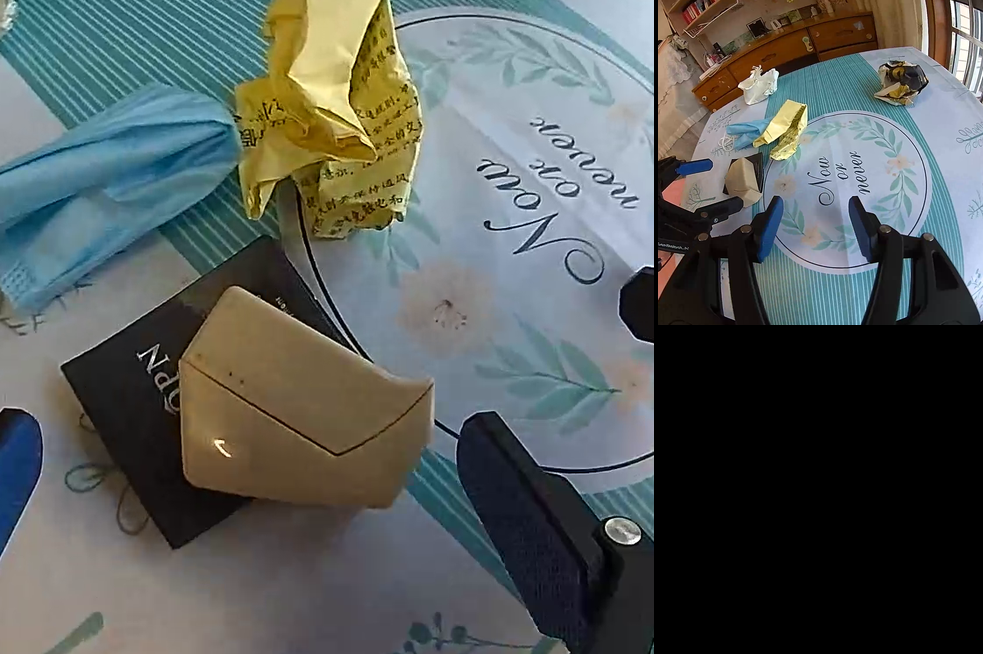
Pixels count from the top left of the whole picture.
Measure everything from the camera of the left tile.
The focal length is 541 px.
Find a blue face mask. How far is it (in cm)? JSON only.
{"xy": [94, 190], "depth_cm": 14.6}
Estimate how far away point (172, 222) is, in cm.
17.1
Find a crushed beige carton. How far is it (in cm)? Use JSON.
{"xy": [296, 427], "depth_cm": 11.7}
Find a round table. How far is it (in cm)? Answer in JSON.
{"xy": [532, 164], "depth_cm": 17.5}
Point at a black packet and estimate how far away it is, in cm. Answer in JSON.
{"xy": [129, 401], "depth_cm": 14.1}
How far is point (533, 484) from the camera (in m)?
0.08
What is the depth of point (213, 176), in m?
0.15
